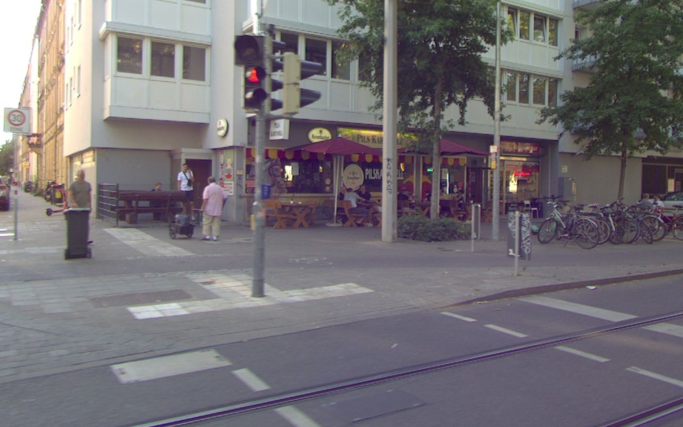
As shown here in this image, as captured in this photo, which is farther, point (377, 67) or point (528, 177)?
point (528, 177)

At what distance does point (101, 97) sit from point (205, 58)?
383cm

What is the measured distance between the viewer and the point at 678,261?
35.8 ft

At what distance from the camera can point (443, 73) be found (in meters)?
16.3

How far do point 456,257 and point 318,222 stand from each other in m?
8.19

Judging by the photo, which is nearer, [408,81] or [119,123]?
[408,81]

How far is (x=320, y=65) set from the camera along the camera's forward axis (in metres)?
21.2

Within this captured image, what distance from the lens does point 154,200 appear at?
58.7ft

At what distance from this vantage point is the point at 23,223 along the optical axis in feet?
51.5

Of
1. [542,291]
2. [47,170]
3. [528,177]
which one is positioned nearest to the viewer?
[542,291]

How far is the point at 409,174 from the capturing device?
2165cm

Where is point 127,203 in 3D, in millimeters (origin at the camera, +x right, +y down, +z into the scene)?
(-6920, -313, 17025)

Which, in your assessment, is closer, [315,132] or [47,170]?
[315,132]

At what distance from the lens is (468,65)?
1529 centimetres

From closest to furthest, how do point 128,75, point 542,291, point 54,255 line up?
point 542,291 → point 54,255 → point 128,75

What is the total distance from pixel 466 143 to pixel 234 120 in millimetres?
10781

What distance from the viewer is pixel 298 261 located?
9.67 m

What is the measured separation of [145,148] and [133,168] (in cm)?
81

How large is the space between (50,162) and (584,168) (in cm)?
3205

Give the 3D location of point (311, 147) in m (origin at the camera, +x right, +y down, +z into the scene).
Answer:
(-0.98, -2.03, 16.93)

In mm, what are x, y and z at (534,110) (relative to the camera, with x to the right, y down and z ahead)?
(8527, -4396, 24057)

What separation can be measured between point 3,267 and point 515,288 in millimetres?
8031

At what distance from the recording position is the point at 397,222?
15.1 m
